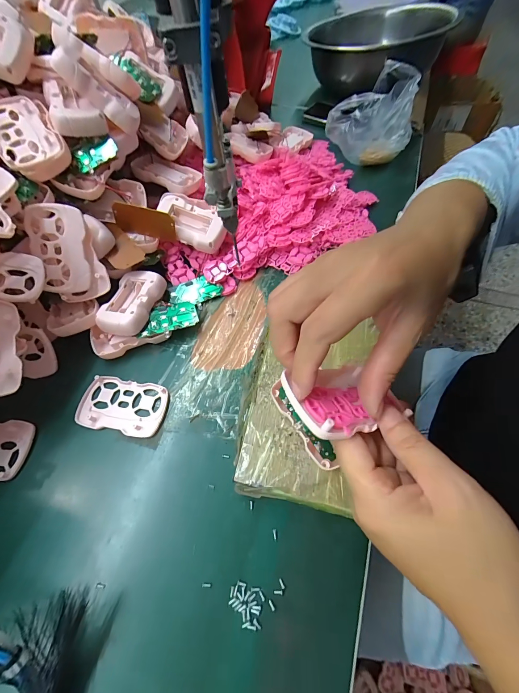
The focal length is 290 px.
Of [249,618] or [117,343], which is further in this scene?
[117,343]

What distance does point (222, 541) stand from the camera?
0.791 feet

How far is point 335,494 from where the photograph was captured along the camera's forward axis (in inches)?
9.27

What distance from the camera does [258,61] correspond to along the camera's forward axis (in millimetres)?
582

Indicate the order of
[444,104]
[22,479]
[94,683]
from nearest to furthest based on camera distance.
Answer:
[94,683], [22,479], [444,104]

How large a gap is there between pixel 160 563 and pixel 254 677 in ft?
0.33

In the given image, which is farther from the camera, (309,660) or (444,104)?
(444,104)

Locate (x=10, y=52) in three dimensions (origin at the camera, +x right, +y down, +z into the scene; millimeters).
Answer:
(-237, -280, 279)

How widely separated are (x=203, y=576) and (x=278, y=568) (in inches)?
2.34

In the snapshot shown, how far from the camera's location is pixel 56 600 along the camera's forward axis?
215 millimetres

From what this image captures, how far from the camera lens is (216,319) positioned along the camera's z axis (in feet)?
1.19

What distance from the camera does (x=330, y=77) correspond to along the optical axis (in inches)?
24.26

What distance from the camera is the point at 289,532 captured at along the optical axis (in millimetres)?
242

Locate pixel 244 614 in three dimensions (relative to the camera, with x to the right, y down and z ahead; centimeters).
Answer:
(-1.1, 19.8, 21.5)

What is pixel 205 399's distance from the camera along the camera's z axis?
0.30 meters

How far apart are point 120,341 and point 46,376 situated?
86mm

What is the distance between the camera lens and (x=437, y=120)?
1.36 metres

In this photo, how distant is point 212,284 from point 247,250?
6.4cm

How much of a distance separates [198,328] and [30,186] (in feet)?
0.75

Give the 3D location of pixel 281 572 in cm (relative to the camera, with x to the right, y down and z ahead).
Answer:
(1.7, 17.6, 22.8)

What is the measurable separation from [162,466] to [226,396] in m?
0.09

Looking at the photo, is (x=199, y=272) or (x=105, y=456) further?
(x=199, y=272)

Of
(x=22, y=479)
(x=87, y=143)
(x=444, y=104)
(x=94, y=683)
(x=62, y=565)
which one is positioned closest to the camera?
(x=94, y=683)
